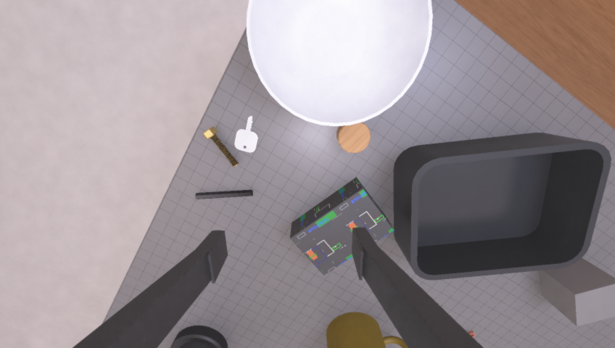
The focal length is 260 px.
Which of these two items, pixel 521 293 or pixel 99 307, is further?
pixel 99 307

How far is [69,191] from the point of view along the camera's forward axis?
103.3 centimetres

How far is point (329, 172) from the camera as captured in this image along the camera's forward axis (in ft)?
1.139

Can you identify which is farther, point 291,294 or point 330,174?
point 291,294

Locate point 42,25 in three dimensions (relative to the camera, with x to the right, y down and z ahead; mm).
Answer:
(-871, -490, 851)

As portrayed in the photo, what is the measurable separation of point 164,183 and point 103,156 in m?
0.240

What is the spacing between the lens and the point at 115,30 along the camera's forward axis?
85.7cm

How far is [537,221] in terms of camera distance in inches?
14.49

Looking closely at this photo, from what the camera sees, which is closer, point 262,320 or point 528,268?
point 528,268

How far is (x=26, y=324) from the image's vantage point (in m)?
1.242

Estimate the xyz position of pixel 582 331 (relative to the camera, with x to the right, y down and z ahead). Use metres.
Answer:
(0.462, 0.266, 0.436)

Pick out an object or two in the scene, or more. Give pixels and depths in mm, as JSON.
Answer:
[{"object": "key", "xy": [246, 138], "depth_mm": 329}, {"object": "bolt", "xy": [220, 145], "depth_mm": 323}, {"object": "box", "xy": [336, 225], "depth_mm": 323}, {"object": "cylinder", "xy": [353, 137], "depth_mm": 307}, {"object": "bin", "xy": [497, 204], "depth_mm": 359}, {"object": "bowl", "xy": [338, 54], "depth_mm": 299}]

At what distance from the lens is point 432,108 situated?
322 mm

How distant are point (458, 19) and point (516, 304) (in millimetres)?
438

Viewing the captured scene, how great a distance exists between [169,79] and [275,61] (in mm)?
795

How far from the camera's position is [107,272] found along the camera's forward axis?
1.152 m

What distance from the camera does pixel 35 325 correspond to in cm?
124.3

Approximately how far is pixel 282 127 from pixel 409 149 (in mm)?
164
